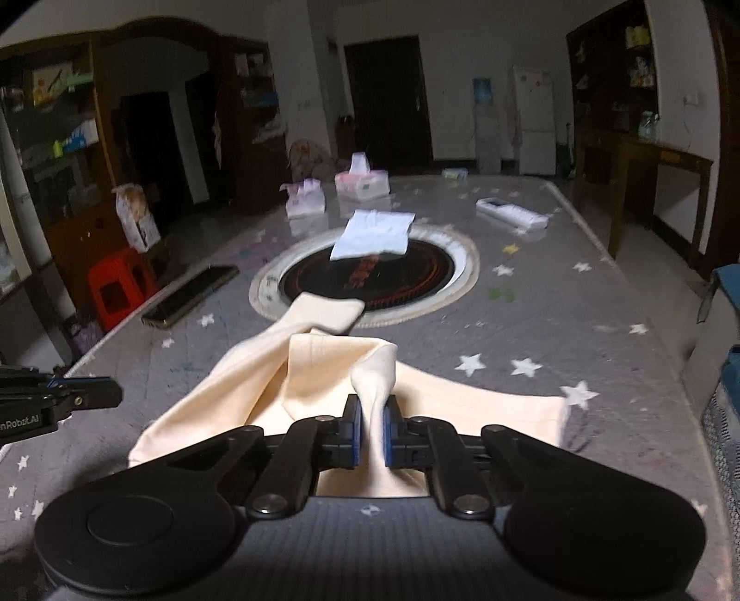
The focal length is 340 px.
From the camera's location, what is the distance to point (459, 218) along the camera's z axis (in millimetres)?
586

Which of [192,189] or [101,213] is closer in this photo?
[101,213]

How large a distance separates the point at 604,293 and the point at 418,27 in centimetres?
490.1

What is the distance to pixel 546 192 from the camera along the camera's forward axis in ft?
2.321

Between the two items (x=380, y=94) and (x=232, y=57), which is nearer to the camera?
(x=232, y=57)

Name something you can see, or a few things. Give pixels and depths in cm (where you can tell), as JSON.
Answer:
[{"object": "red stool", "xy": [120, 287], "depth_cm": 157.4}, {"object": "cream garment", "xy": [324, 365]}]

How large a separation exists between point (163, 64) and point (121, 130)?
105.7cm

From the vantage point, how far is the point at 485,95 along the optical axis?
3.644m

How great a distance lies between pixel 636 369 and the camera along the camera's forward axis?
0.229 meters

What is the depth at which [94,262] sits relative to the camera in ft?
5.268

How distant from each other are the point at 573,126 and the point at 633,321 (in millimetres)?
4681

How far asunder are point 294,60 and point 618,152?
369.3 centimetres

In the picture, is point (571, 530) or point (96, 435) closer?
point (571, 530)

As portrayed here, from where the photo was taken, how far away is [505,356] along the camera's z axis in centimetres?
27.6

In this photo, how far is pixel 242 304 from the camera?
42.3cm

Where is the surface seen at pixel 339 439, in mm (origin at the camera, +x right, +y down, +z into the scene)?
(-9, 35, 96)

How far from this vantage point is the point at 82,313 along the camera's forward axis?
4.715 ft

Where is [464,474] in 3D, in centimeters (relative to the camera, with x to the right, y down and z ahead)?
(2.0, 3.3, 6.6)
